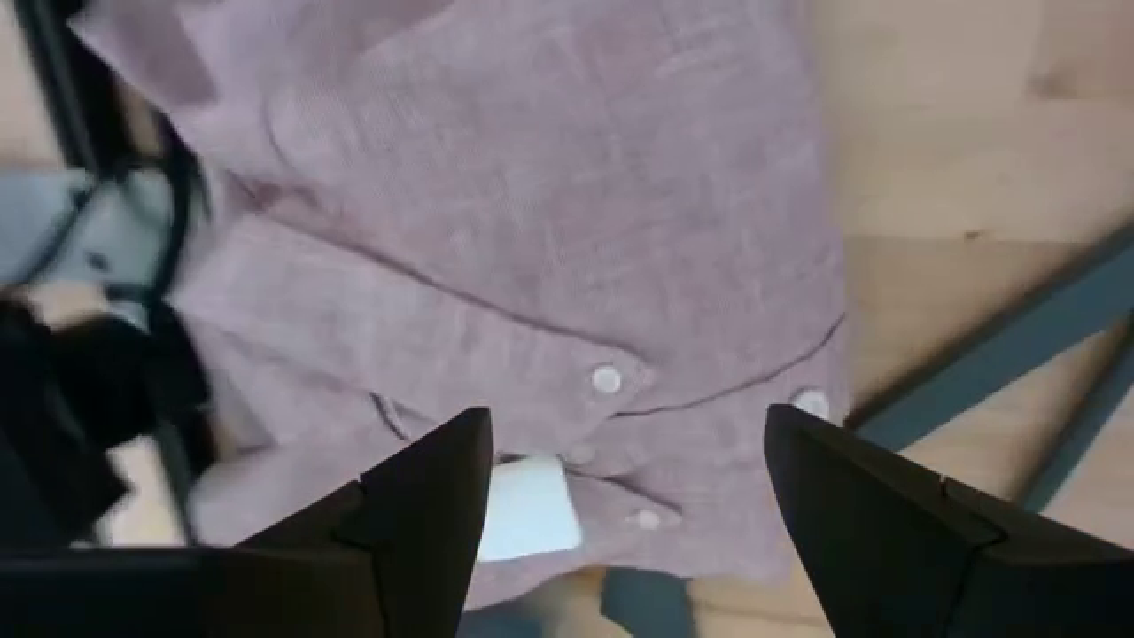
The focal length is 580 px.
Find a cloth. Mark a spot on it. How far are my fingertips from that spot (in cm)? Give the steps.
Where the fingertips would meet: at (624, 424), depth ≈ 11.0 cm
Cloth: at (528, 240), depth ≈ 15.6 cm
Ahead = object depth - fingertip depth = 15.6 - 11.0 = 4.6 cm
Right of the fingertips ≈ -2.2 cm
Down from the fingertips ≈ -4.2 cm
Total distance = sqrt(ahead^2 + right^2 + down^2) = sqrt(4.6^2 + (-2.2)^2 + (-4.2)^2) = 6.6 cm
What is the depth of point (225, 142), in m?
0.15
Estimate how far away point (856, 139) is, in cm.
20.5
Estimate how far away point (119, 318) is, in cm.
22.5
